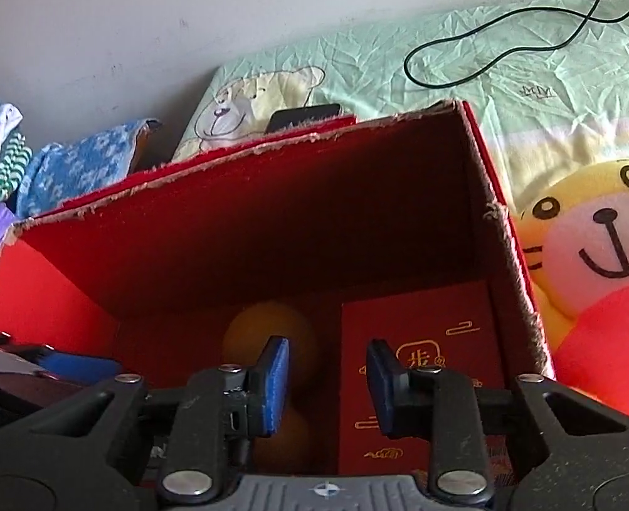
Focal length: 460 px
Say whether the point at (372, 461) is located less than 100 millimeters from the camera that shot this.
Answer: Nope.
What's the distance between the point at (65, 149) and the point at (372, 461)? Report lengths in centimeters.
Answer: 66.8 centimeters.
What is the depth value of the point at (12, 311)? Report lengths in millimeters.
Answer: 260 millimeters.
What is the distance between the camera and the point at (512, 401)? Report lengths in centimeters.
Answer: 8.4 centimeters.
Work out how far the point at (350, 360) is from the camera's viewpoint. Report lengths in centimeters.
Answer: 23.4 centimeters.
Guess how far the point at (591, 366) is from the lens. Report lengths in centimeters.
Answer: 17.5 centimeters.
